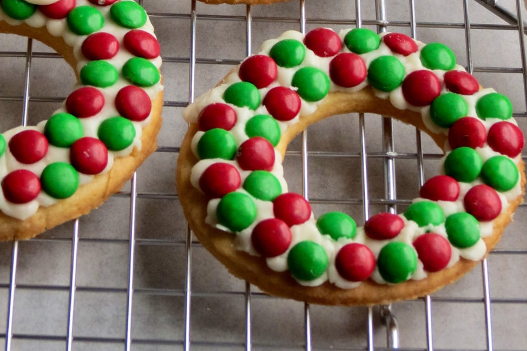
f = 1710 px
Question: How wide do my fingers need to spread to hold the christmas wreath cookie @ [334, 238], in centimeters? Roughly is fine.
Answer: My estimate is 9 centimeters.

